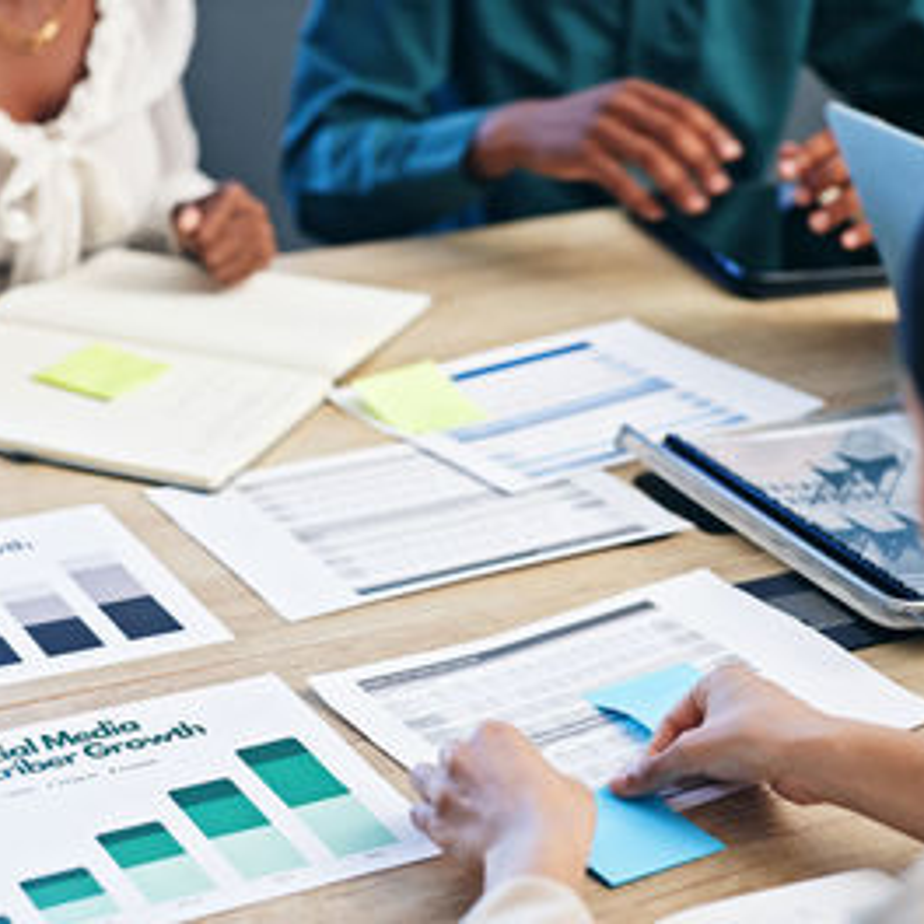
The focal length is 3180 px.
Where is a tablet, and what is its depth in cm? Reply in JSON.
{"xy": [764, 246], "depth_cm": 211.6}
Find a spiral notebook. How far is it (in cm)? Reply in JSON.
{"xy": [824, 505], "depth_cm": 170.9}
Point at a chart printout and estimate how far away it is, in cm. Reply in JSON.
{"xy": [593, 663], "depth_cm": 158.5}
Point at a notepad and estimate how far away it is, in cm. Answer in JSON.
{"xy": [162, 327], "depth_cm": 197.1}
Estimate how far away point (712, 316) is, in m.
2.033
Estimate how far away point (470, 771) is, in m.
1.444
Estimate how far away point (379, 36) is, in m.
2.295
